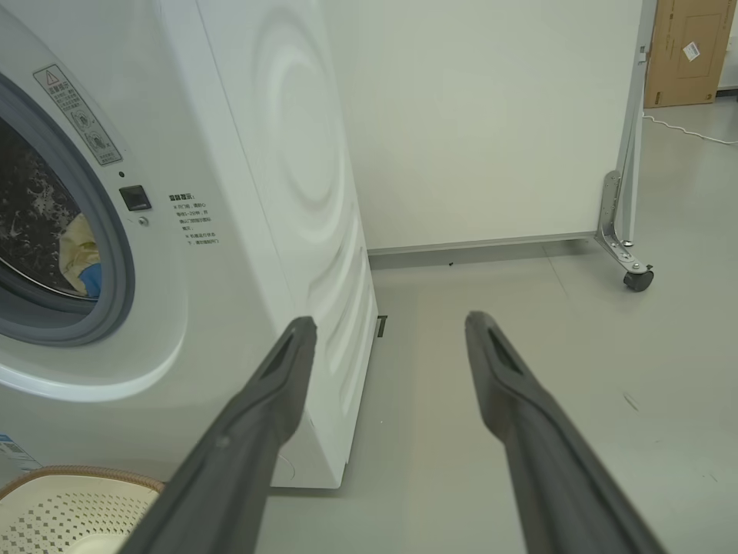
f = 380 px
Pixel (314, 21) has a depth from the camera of 525 millimetres.
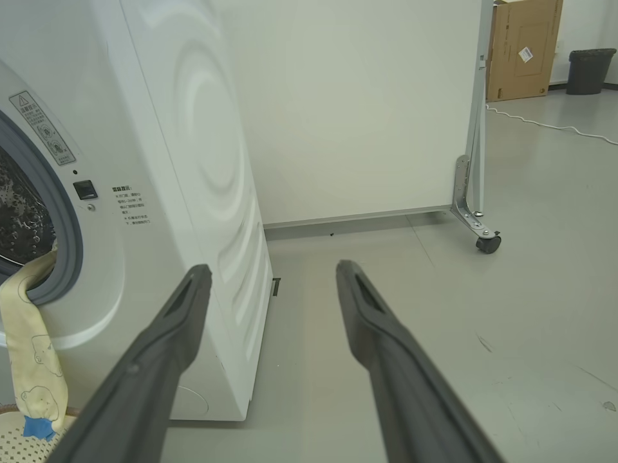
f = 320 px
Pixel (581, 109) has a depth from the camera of 1978 millimetres.
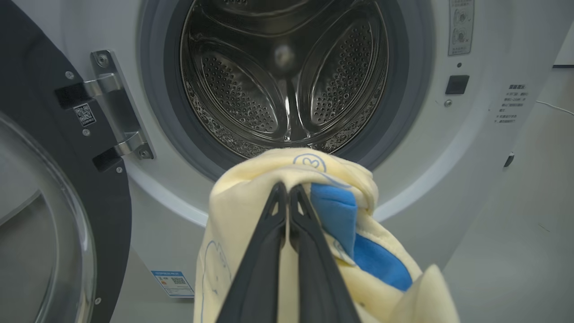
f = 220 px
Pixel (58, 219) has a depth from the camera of 169 millimetres.
